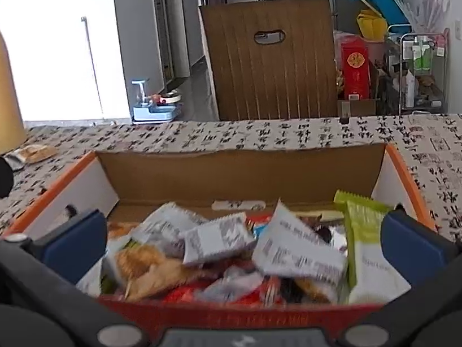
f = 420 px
Question: What is the distance between the camera and the white packet near (x=289, y=248)? Tell me briefly.
Answer: Somewhere near 275 millimeters.

Question: Tell me how wide the white packet near (x=289, y=248) is. Tell me briefly.
Answer: 52 millimeters wide.

